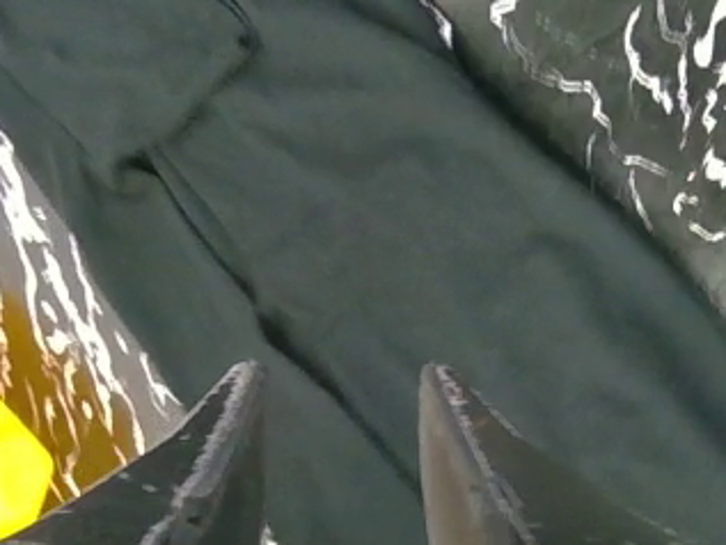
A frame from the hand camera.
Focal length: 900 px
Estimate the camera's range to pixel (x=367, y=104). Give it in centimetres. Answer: It's 41.8 cm away.
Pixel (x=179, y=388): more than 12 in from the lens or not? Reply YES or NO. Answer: YES
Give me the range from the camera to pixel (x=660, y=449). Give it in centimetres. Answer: Around 36.0 cm.
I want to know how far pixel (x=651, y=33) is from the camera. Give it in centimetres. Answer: Pixel (x=651, y=33) sits about 34.3 cm away.
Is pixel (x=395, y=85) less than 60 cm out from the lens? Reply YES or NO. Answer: YES
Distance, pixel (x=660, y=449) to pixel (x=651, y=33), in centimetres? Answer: Approximately 16.4 cm.
